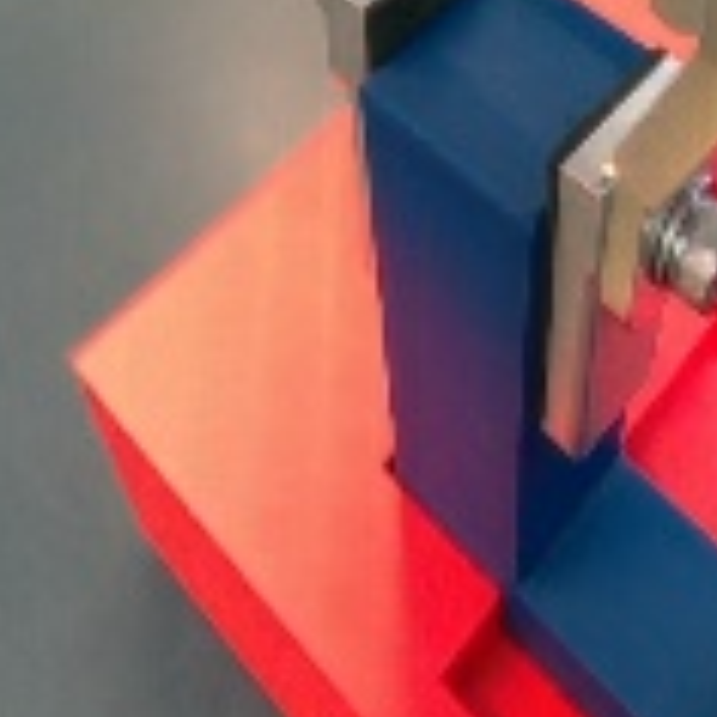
Operator: Would you say the spot at (464, 385) lies more than 9 in from where the camera is? True or false?
Robot: False
Operator: Please give distance of the spot at (555, 391) from the spot at (33, 653).
Robot: Approximately 6.0 in
Operator: Less than 10 in from the camera: is that where the spot at (337, 568) is? True or false?
Robot: True
